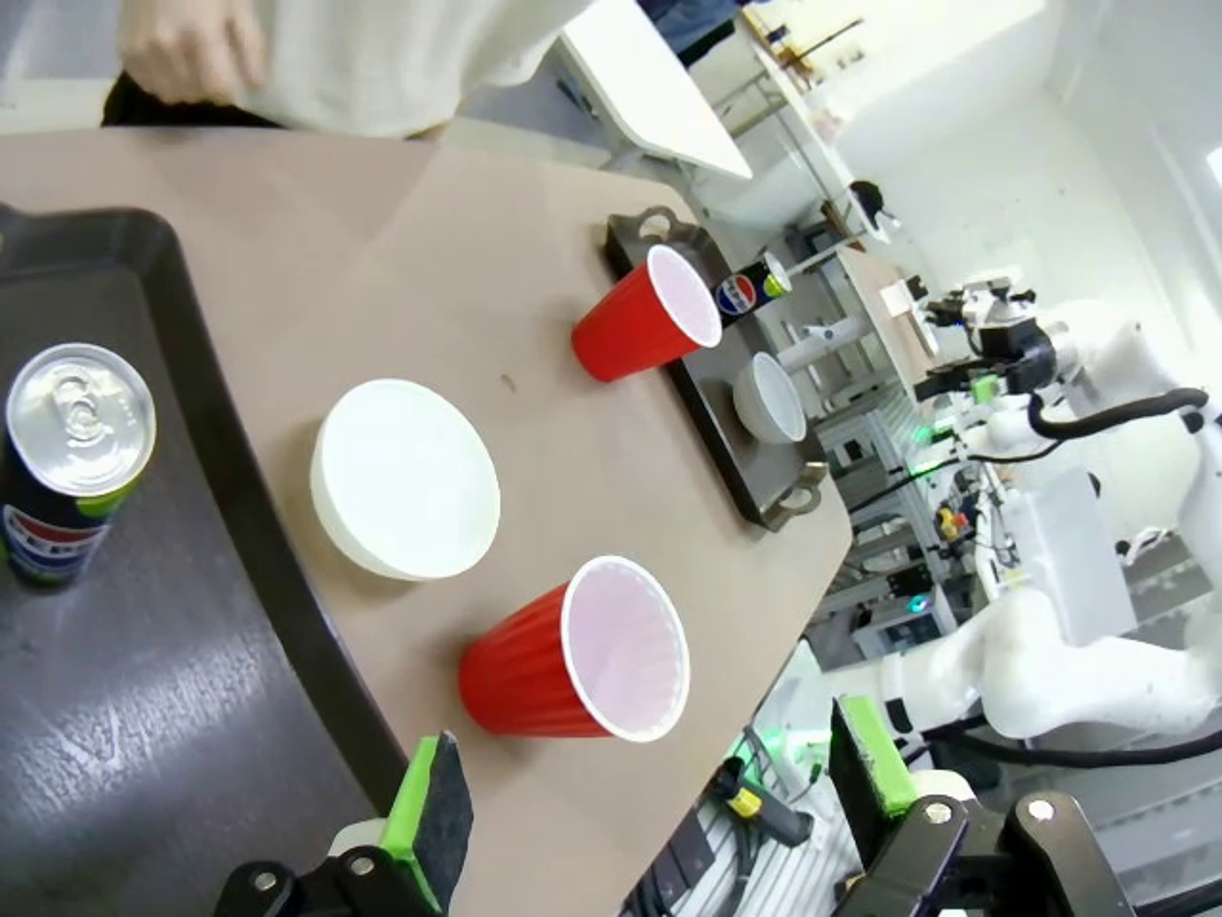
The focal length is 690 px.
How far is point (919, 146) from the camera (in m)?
3.620
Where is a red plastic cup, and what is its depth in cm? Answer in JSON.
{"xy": [617, 669], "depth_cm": 38.7}
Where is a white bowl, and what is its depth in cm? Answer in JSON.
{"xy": [405, 488], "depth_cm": 34.8}
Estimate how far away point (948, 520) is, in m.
2.163
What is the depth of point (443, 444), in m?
0.378
